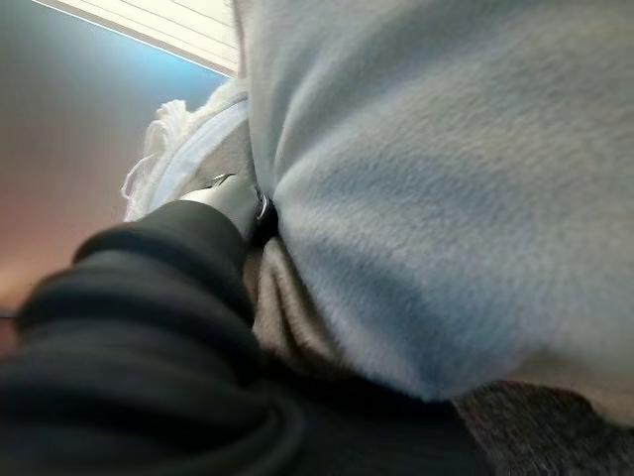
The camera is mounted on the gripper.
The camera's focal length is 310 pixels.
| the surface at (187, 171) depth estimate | 11cm |
